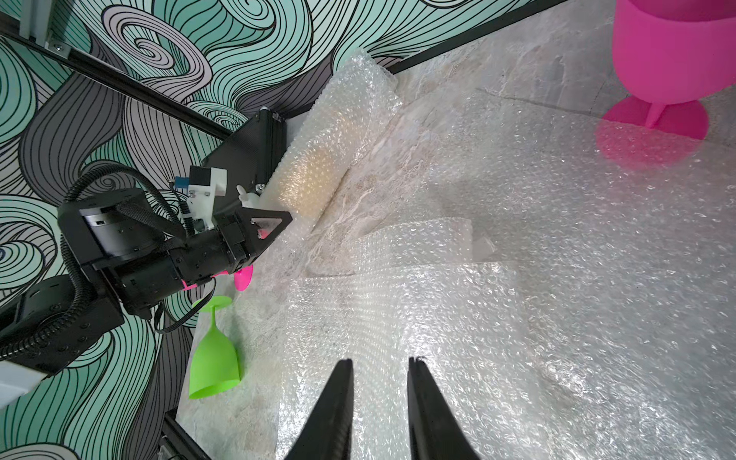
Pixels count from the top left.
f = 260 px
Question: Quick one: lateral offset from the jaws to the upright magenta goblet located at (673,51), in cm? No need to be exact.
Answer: 15 centimetres to the right

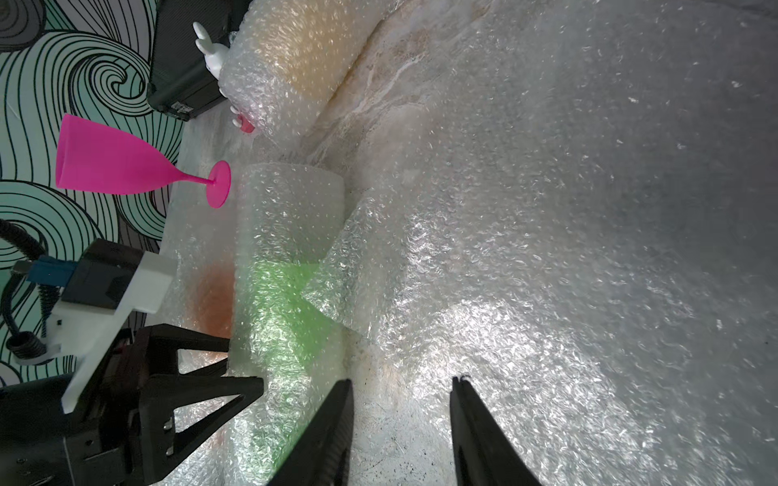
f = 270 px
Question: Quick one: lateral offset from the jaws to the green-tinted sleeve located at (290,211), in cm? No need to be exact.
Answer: 10 centimetres to the left

